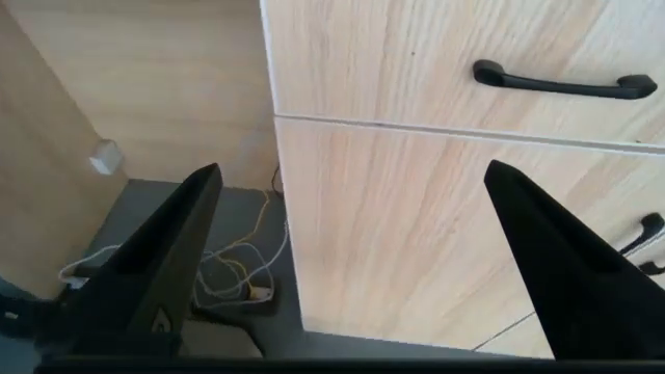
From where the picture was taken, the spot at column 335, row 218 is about 496 mm away.
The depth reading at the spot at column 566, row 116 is 313 mm.
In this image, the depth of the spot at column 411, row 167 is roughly 389 mm.
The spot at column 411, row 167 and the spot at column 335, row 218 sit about 153 mm from each other.
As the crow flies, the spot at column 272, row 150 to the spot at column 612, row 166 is 893 mm.
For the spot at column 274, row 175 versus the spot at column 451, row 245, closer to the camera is the spot at column 451, row 245.
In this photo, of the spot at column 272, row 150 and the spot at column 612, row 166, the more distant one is the spot at column 272, row 150.
